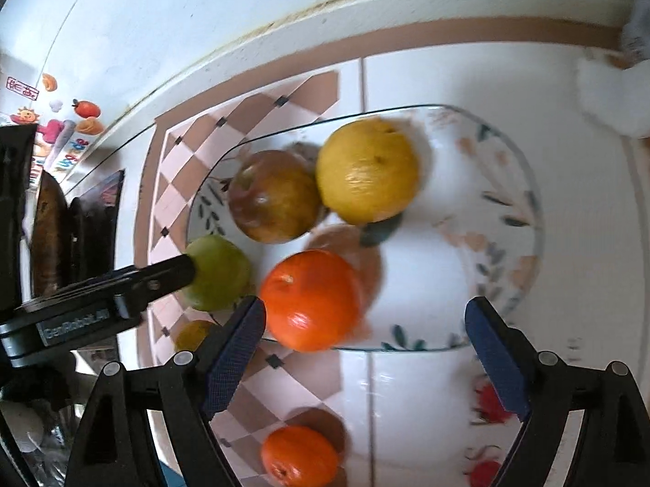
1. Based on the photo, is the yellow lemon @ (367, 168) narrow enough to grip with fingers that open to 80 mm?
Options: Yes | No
Yes
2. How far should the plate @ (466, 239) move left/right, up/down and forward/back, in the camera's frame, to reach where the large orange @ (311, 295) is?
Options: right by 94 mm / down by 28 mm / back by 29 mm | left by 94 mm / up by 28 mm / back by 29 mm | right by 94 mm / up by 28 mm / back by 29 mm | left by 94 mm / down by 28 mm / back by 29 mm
left by 94 mm / down by 28 mm / back by 29 mm
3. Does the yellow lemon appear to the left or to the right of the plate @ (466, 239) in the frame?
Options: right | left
left
